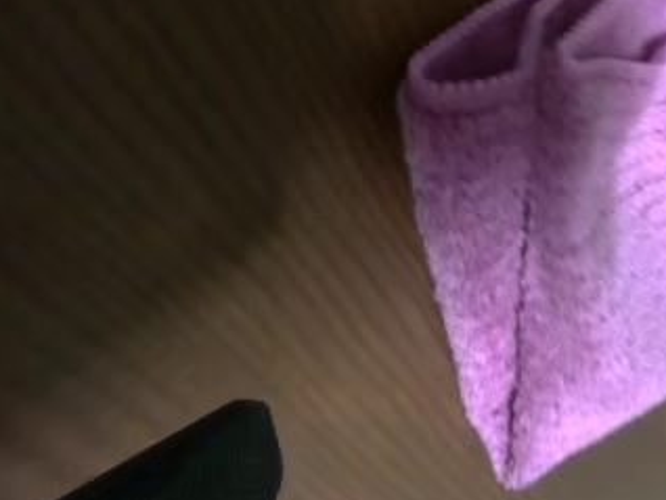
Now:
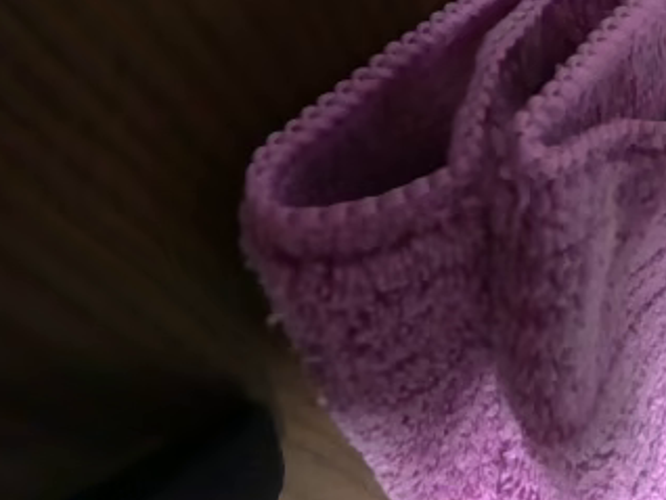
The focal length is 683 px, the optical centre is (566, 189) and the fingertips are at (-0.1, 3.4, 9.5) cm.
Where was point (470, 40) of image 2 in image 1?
[519, 11]
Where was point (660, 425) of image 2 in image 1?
[630, 282]
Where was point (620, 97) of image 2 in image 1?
[611, 46]
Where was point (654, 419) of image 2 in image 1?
[626, 274]
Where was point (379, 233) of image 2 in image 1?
[484, 101]
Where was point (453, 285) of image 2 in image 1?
[519, 140]
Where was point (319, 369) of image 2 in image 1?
[433, 193]
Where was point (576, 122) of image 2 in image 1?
[584, 52]
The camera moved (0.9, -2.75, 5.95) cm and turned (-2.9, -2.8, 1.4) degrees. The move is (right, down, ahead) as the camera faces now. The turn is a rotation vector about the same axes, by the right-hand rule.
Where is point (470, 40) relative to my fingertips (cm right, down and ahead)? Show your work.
Same point in image 1: (519, 11)
Lens distortion: small
With the camera's turn undone = (519, 11) rotated by (2.9, 2.8, -1.4) degrees = (547, -25)
Parallax in x = 547 - 470 = 77 px
Pixels from centre = 547 - 566 = -19 px
Depth = (focal length × move right - pixels from centre × move ahead) / parallax = (683 × 0.9 - (-19) × 5.95) / 77 = (614.7 - (-113.05)) / 77 = 727.75 / 77 = 9.5 cm
Right of the camera = (x - centre x) × depth / focal length = (470 - 566) × 9.5 / 683 = -1.3 cm
Down from the camera = (y - centre y) × depth / focal length = (40 - 189) × 9.5 / 683 = -2.1 cm
Offset = (right, down, depth) - fingertips = (-1.3, -2.1, 9.5) - (-0.1, 3.4, 9.5) = (-1.2, -5.5, 0.0) cm
Between the fingers? no
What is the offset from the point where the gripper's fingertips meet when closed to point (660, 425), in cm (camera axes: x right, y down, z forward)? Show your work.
Same point in image 1: (630, 282)
Lens distortion: small
With the camera's turn undone = (630, 282) rotated by (2.9, 2.8, -1.4) degrees = (665, 245)
Parallax in y = 245 - 425 = -180 px
Pixels from centre = 245 - 189 = 56 px
Depth = (focal length × move down - pixels from centre × move ahead) / parallax = (683 × (-2.75) - 56 × 5.95) / (-180) = (-1878.25 - 333.2) / (-180) = -2211.45 / (-180) = 12.3 cm
Right of the camera = (x - centre x) × depth / focal length = (660 - 566) × 12.3 / 683 = 1.7 cm
Down from the camera = (y - centre y) × depth / focal length = (425 - 189) × 12.3 / 683 = 4.3 cm
Offset = (right, down, depth) - fingertips = (1.7, 4.3, 12.3) - (-0.1, 3.4, 9.5) = (1.8, 0.9, 2.8) cm
Between the fingers? no
